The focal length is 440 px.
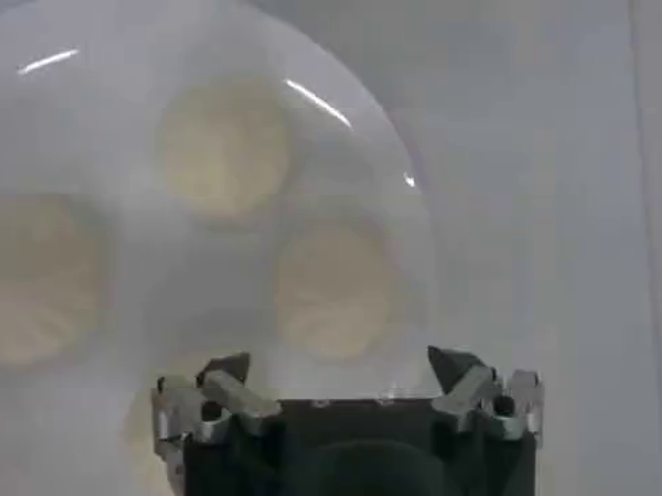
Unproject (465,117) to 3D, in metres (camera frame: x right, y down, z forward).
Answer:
(0.103, -0.099, 0.338)

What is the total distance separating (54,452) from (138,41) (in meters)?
0.227

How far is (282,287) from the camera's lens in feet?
0.895

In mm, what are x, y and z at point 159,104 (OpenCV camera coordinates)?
(-100, -83, 254)

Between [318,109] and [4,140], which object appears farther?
[318,109]

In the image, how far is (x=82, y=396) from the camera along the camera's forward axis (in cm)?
23.0

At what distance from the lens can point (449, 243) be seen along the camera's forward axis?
322 mm

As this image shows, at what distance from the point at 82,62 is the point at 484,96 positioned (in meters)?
0.278

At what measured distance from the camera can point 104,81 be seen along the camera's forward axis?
0.241 meters

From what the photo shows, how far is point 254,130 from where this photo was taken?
272mm

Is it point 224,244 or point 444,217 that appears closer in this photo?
point 224,244

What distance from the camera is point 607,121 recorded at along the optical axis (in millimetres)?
390

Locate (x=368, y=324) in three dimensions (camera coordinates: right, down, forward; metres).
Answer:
(0.024, 0.049, 0.286)

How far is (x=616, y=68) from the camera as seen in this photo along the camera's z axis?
1.312ft

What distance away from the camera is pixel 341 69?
275mm

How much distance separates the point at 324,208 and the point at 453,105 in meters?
0.137

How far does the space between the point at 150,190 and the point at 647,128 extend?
1.409ft

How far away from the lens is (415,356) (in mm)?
290

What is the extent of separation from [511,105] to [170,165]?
26.6 cm

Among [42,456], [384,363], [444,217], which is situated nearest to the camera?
[42,456]

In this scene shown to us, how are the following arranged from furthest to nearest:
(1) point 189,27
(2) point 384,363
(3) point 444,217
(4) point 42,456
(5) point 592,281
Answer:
1. (5) point 592,281
2. (3) point 444,217
3. (2) point 384,363
4. (1) point 189,27
5. (4) point 42,456

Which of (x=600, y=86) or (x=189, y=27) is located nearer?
(x=189, y=27)

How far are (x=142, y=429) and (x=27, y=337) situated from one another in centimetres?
7.7
